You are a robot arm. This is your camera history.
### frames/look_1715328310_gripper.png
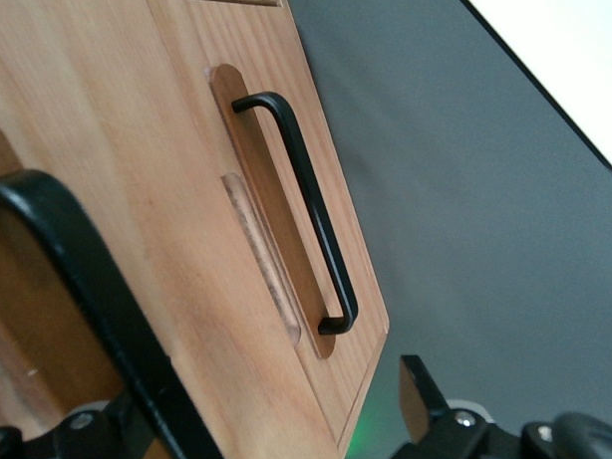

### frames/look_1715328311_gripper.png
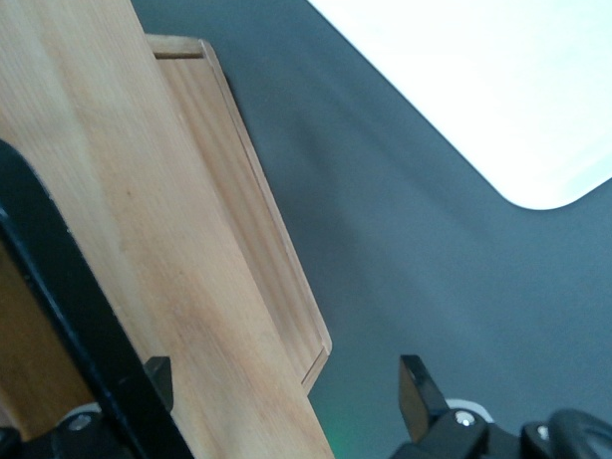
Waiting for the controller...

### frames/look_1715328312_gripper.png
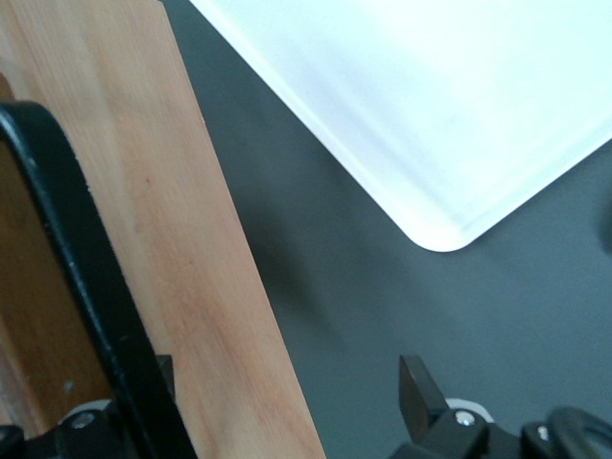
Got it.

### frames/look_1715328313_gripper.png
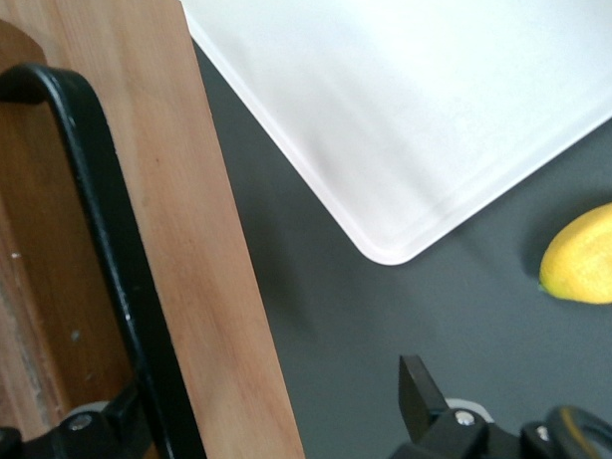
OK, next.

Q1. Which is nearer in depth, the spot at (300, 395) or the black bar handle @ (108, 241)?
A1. black bar handle @ (108, 241)

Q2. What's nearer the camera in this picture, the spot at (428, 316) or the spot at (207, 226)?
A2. spot at (207, 226)

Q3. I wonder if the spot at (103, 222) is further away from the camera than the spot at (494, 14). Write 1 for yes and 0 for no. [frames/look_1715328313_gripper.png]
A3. 0

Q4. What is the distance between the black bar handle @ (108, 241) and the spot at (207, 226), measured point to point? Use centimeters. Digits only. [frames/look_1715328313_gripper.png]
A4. 7

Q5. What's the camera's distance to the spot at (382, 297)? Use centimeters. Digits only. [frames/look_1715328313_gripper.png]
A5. 36

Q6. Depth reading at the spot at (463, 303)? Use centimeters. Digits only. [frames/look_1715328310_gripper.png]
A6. 36

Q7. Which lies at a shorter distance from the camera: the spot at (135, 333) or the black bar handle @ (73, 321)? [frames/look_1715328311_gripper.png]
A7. black bar handle @ (73, 321)

